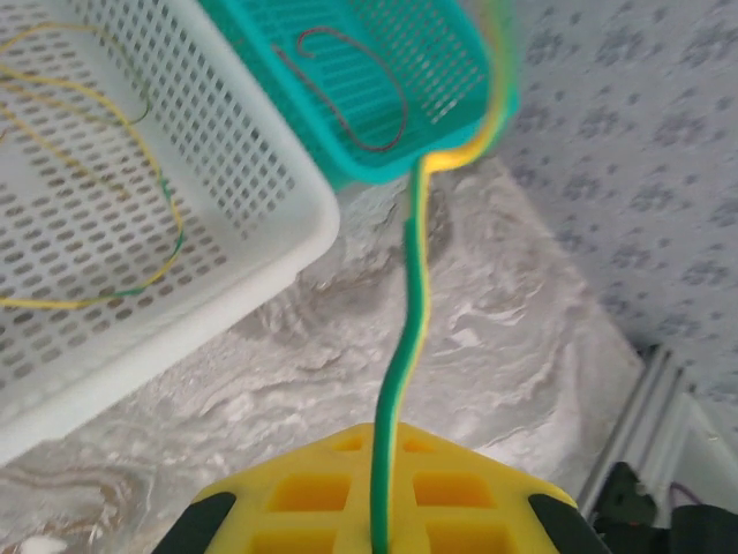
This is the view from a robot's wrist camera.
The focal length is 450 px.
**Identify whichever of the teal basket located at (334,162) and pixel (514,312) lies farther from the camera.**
pixel (514,312)

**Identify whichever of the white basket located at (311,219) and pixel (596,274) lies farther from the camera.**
pixel (596,274)

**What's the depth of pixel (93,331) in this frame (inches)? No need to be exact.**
12 inches

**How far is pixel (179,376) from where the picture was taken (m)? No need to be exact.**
0.32 meters

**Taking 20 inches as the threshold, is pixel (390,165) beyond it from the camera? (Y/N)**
N

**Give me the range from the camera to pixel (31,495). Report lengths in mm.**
258 millimeters

